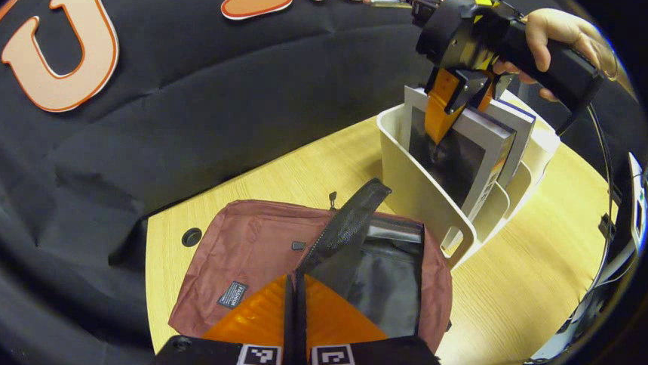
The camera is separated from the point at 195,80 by 13.6 inches.
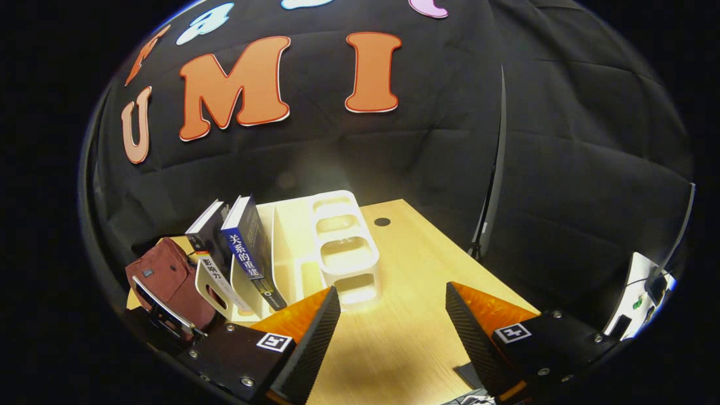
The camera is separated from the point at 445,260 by 18.9 inches.
